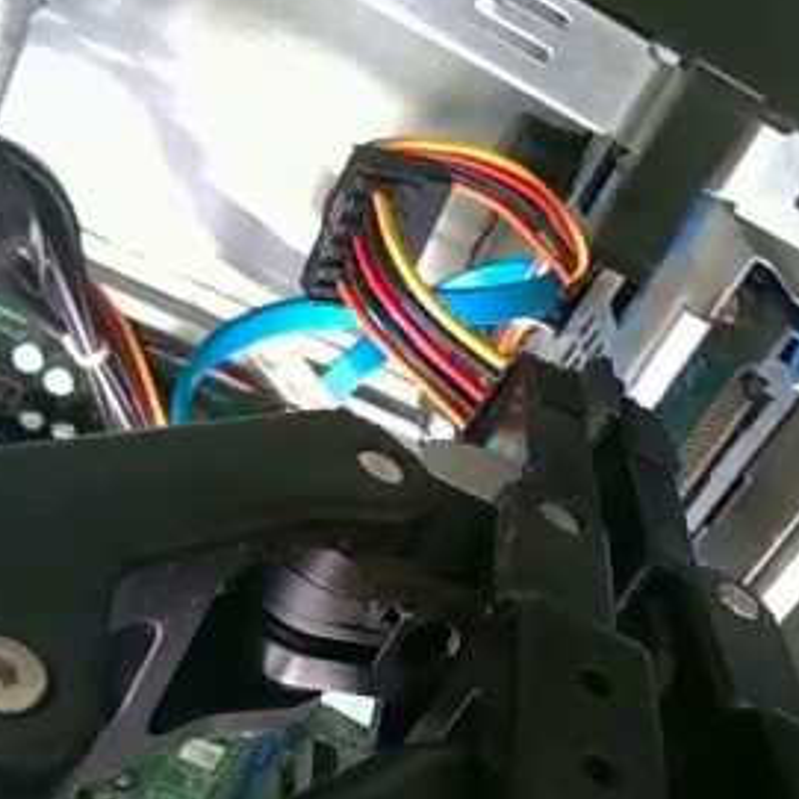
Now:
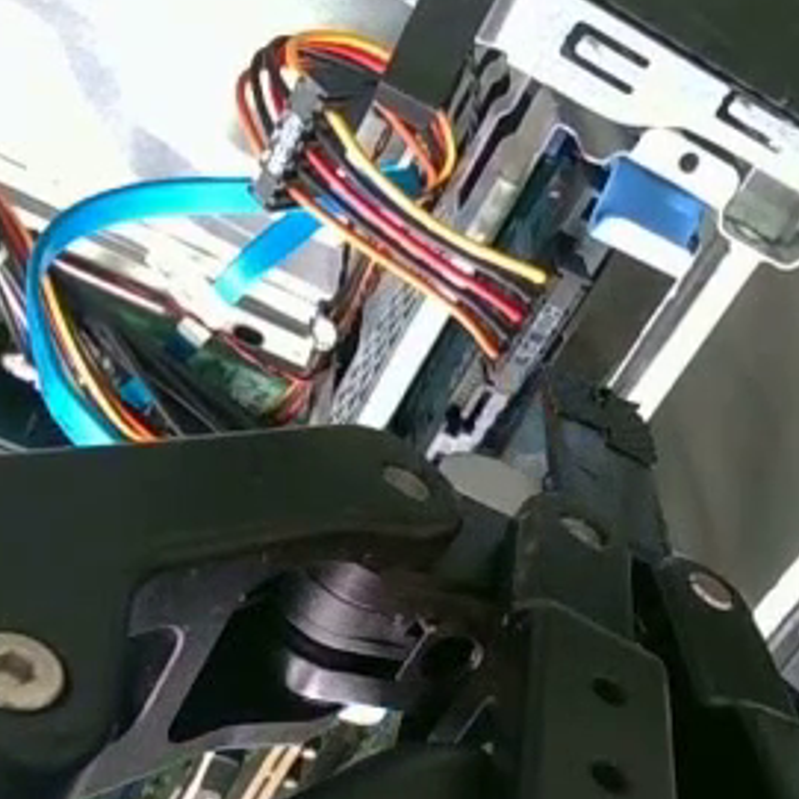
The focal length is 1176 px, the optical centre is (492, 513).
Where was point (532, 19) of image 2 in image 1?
[767, 168]
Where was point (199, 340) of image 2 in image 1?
hidden
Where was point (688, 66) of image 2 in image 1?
out of view
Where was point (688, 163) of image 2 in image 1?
out of view
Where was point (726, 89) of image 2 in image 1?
out of view
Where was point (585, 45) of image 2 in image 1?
out of view
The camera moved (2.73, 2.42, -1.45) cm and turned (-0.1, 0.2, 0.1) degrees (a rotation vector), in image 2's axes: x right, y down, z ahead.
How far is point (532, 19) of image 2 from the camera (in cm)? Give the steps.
In image 1: (767, 168)
Lens distortion: small
Without the rotation = (767, 168) rotated by (0.1, -0.2, -0.1) degrees = (762, 166)
Disparity in x = 762 − 532 = 230 px
Pixels from centre = 762 − 492 = 270 px
Depth = (focal length × move right − pixels from centre × move ahead) / disparity = (1176 × 2.73 − 270 × (-1.45)) / 230 = (3210.48 − (-391.5)) / 230 = 3601.98 / 230 = 15.7 cm
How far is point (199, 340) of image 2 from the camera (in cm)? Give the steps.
In image 1: hidden, so can't triangulate
Depth ≈ 29.2 cm
